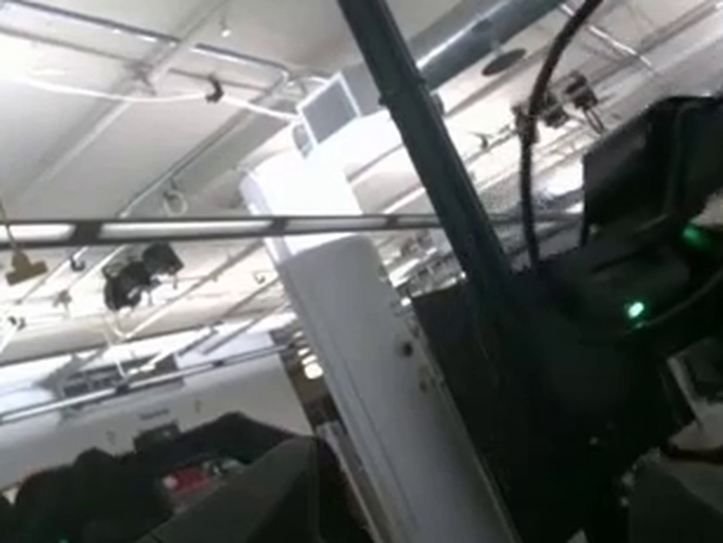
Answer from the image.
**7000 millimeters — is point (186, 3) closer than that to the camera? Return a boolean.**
True

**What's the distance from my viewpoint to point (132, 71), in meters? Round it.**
Approximately 3.64 meters.

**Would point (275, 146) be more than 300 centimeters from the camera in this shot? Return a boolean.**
True

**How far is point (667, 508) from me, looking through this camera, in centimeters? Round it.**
Approximately 9 centimeters.

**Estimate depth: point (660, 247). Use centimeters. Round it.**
Approximately 37 centimeters.

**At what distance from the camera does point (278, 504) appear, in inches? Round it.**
Approximately 3 inches.

